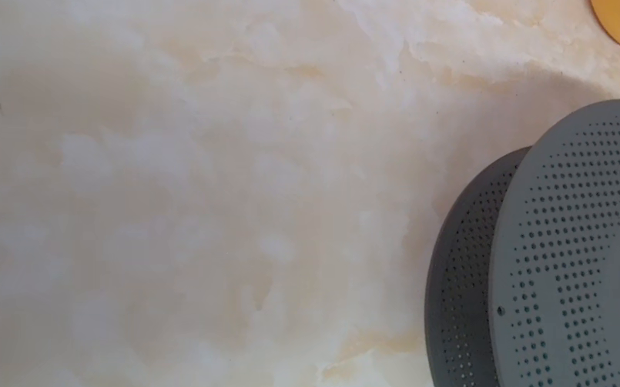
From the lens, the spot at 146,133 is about 25.0cm away.
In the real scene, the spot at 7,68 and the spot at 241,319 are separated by 13.0cm, point to point.
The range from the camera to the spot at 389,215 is 26.2cm.
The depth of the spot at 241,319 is 23.7cm.
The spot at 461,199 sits 27.1cm from the camera.
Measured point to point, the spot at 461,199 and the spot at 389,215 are 4.2cm apart.
